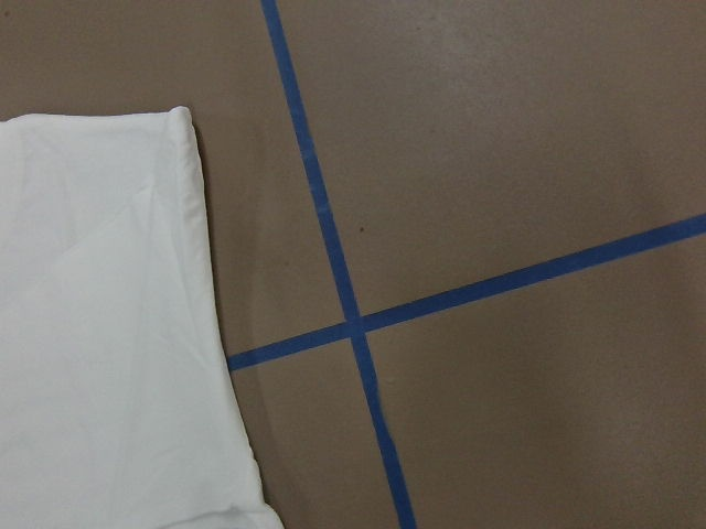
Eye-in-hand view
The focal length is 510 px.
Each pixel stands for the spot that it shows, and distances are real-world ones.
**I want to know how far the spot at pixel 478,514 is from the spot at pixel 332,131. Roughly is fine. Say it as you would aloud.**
Two hundred forty-eight millimetres.

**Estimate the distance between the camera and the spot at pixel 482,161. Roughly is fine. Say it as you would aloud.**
Three hundred six millimetres.

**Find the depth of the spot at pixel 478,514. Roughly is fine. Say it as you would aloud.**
Two hundred ninety-two millimetres.

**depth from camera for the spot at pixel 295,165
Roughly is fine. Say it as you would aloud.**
Three hundred thirty-seven millimetres.

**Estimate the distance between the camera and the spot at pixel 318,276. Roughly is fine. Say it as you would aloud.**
Three hundred twenty-seven millimetres.

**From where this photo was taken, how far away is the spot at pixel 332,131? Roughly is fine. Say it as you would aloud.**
Three hundred thirty-two millimetres.

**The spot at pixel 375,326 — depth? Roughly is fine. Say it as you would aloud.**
Three hundred fifteen millimetres.

